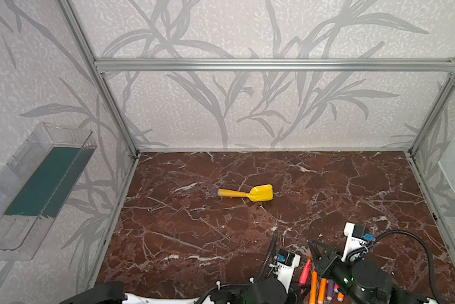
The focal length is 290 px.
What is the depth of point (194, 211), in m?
1.06
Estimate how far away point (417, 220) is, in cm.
102.7
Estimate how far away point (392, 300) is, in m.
0.60
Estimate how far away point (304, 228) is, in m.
1.01
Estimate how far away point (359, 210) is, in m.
1.05
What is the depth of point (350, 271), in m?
0.65
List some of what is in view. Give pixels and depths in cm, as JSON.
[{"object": "yellow toy shovel", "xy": [261, 192], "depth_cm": 109.9}]
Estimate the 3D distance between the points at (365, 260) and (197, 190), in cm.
70.2
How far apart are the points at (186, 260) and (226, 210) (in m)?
0.22
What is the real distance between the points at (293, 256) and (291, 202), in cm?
40.1
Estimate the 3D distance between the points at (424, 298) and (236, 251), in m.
0.55
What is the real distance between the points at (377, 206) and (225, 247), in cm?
56.4
